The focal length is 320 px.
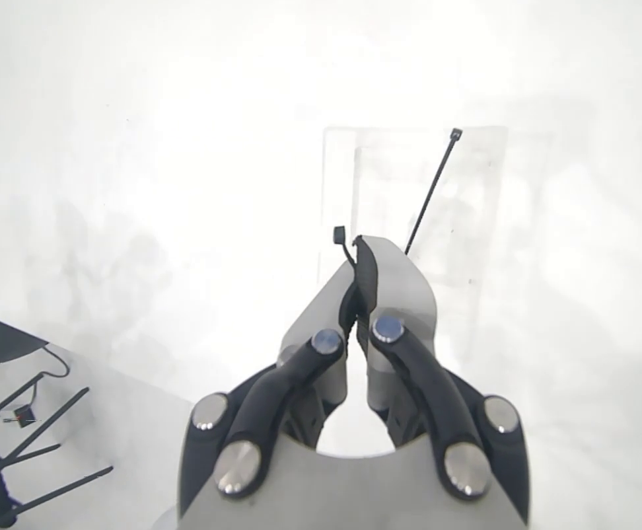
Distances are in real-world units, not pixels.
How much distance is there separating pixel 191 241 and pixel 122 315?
145 millimetres

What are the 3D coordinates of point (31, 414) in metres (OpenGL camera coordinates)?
(-2.084, -1.102, -2.484)

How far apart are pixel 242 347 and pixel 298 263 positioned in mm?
105

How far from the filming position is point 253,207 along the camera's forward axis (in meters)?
0.25

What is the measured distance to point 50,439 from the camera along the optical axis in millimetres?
2439

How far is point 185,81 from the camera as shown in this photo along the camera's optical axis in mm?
251

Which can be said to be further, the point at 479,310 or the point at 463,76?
the point at 479,310

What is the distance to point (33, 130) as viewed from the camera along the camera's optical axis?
358 millimetres

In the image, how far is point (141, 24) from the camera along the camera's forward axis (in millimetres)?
259

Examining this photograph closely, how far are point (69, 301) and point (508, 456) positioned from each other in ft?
1.58

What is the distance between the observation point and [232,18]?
21.9cm

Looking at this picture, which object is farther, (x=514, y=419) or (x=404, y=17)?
(x=404, y=17)

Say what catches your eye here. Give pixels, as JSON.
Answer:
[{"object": "thin black plastic zip tie", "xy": [339, 236]}]

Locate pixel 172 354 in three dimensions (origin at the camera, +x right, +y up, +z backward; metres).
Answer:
(-0.149, -0.094, -0.334)

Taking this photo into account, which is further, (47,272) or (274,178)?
(47,272)

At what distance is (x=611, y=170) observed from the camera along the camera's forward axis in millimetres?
134

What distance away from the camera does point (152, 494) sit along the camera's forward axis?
1965 millimetres

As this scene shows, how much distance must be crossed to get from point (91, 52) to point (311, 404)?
0.37 meters
